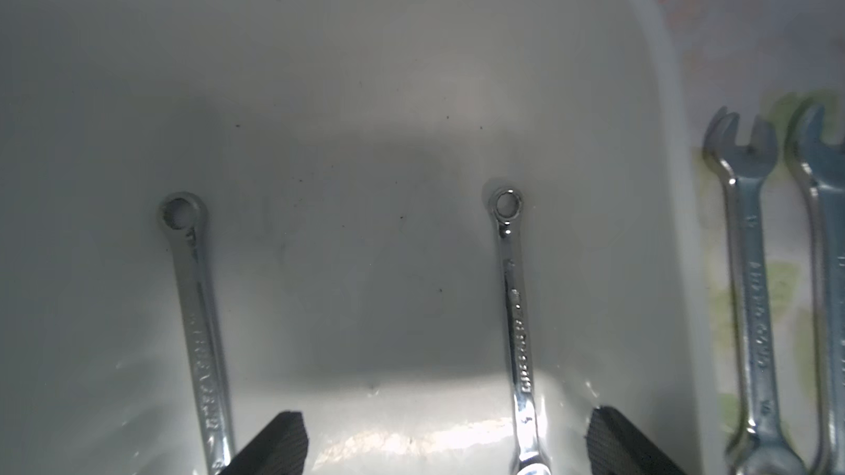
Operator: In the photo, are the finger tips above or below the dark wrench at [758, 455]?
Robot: above
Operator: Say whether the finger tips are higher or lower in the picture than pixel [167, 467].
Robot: higher
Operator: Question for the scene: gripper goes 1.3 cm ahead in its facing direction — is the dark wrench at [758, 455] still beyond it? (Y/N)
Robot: Y
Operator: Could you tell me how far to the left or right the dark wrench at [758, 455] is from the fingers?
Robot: right by 5.0 in
